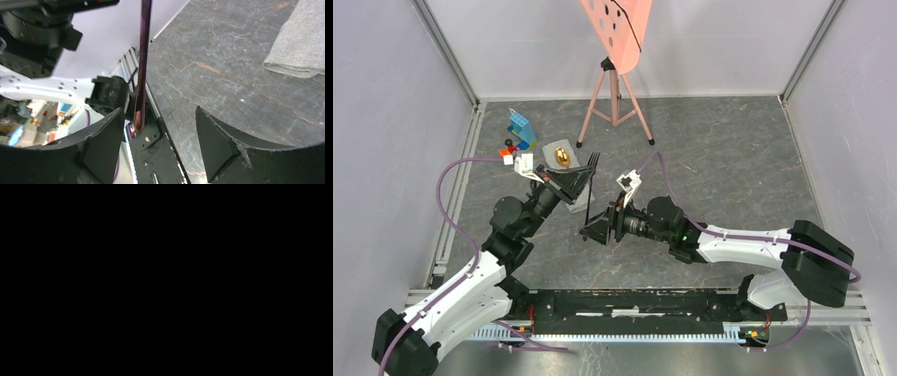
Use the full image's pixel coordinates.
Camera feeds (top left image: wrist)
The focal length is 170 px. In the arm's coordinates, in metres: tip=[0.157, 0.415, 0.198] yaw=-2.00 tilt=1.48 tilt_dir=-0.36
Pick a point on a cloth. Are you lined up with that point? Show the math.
Cloth: at (299, 42)
Spot straight below the gripper: (232, 150)
Error right in the image: about 0.142 m
Error up in the image: about 0.130 m
Image right, in the arm's axes = (cos(yaw), sin(yaw)) = (cos(-2.00), sin(-2.00)) = (-0.416, -0.909)
Image up, in the arm's axes = (-sin(yaw), cos(yaw)) = (0.909, -0.416)
Move = error right * image right + error up * image up = 0.142 * (-0.416, -0.909) + 0.130 * (0.909, -0.416) = (0.059, -0.183) m
Target = tip + move = (0.157, 0.415) + (0.059, -0.183) = (0.216, 0.232) m
Length of the move = sqrt(0.059^2 + (-0.183)^2) = 0.192 m
Lined up (within 0.02 m)? 0.192 >= 0.02, so no
